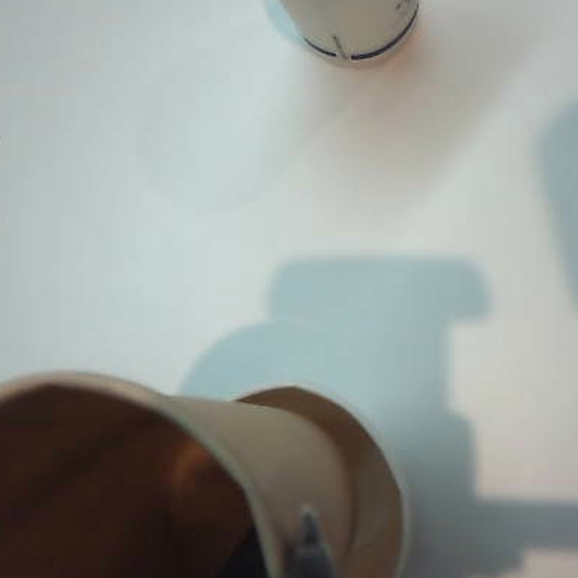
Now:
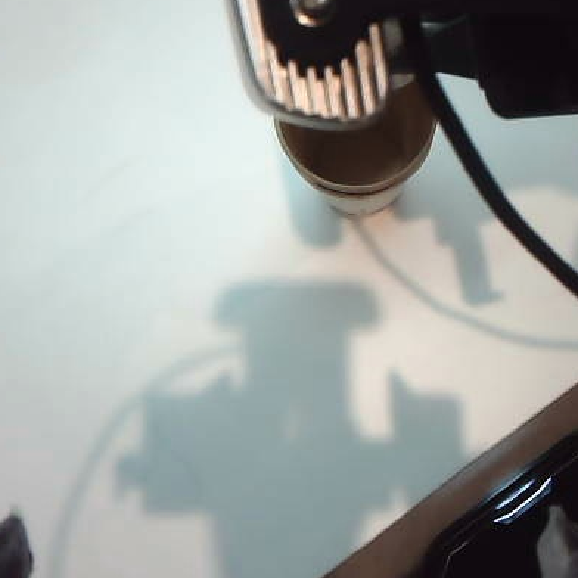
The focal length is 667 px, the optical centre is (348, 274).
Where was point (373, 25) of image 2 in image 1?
moved
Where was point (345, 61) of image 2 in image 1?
moved
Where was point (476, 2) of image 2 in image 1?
moved
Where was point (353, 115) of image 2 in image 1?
moved
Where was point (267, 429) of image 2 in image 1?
out of view
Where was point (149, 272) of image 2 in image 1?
out of view
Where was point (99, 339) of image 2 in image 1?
out of view
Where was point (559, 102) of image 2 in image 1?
moved
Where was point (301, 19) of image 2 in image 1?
moved
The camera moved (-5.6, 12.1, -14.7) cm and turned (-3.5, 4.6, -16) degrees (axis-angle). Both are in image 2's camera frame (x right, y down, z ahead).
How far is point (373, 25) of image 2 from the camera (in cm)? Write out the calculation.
In image 1: it moved, so can't triangulate
Estimated depth ≈ 11.1 cm
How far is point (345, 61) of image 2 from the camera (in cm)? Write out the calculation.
In image 1: it moved, so can't triangulate
Estimated depth ≈ 11.1 cm
